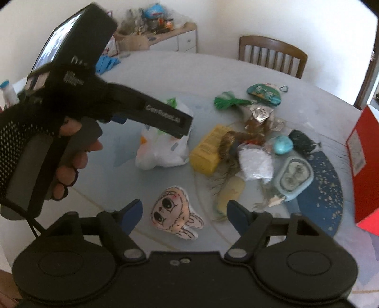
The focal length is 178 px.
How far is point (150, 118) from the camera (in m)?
0.145
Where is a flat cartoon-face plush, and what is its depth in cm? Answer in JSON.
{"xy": [175, 219], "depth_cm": 16.9}
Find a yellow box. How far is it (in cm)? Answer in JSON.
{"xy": [208, 152], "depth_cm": 22.1}
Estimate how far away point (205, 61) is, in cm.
52.2
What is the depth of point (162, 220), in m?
0.175
